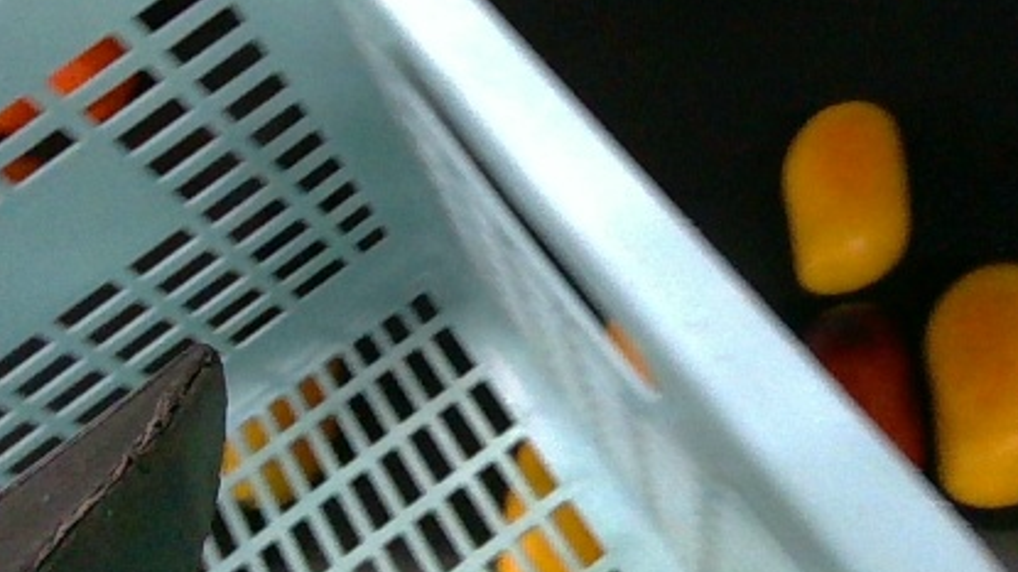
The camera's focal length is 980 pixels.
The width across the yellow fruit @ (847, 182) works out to 6.8 cm.
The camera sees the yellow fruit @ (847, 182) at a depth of 53.6 cm.
